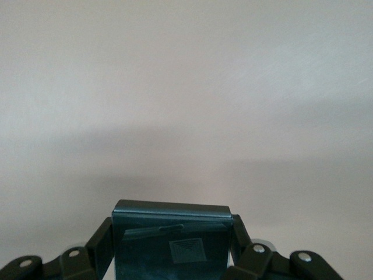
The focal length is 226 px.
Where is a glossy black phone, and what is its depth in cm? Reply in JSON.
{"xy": [172, 244], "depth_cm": 13.9}
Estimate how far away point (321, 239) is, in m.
0.30
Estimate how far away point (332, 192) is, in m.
0.29
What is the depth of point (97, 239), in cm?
12.3
